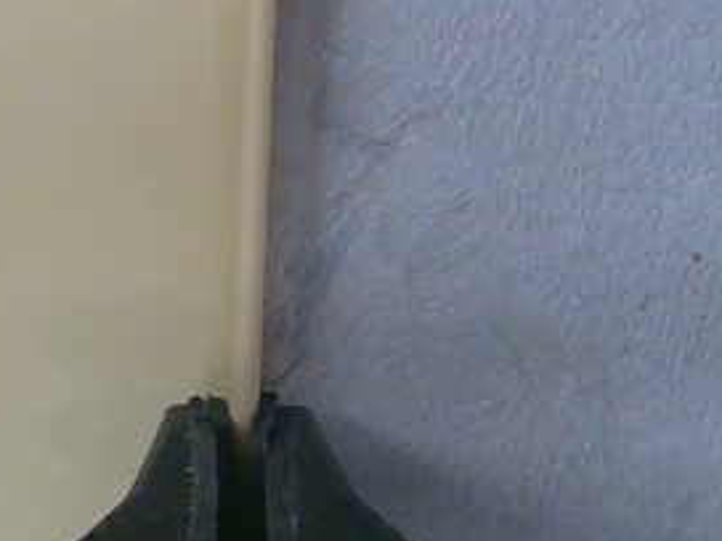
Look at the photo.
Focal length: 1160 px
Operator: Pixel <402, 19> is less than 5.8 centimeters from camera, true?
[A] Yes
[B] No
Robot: [B] No
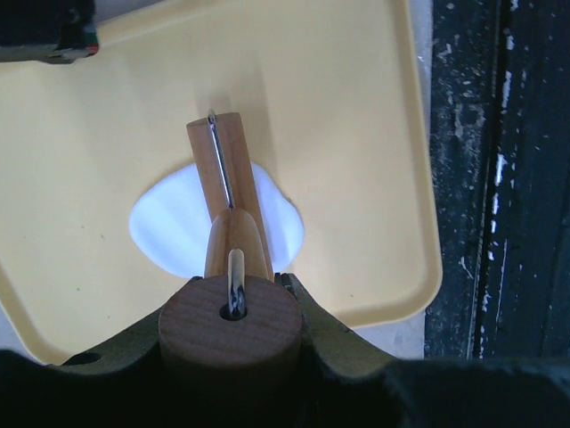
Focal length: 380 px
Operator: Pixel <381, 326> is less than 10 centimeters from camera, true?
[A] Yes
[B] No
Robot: [B] No
